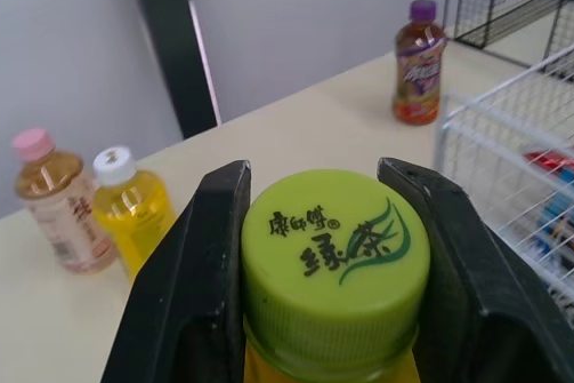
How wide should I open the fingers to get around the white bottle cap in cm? Looks like 2.9 cm.
